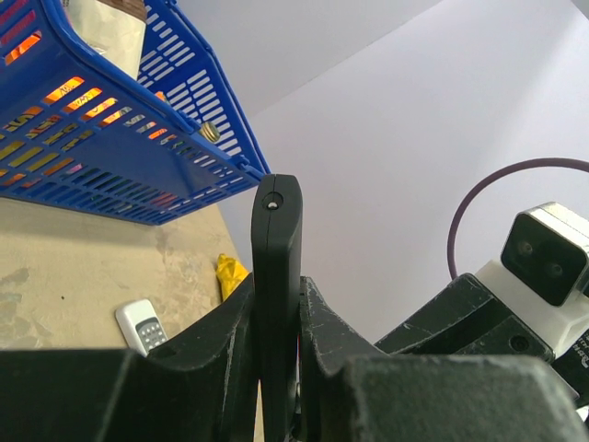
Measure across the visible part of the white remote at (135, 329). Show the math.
Real size ~ 4.7 cm
Endpoints: (123, 335), (157, 319)
Size in pixels = sqrt((157 - 123)**2 + (335 - 319)**2) = 38 px
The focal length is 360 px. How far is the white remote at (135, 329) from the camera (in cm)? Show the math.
Depth = focal length * real size / size in pixels = 360 * 4.7 / 38 = 44.5 cm
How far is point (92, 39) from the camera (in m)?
0.371
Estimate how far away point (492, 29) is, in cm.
82.2
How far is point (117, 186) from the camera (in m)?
0.417
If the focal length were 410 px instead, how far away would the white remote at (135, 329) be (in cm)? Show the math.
Depth = focal length * real size / size in pixels = 410 * 4.7 / 38 = 50.7 cm
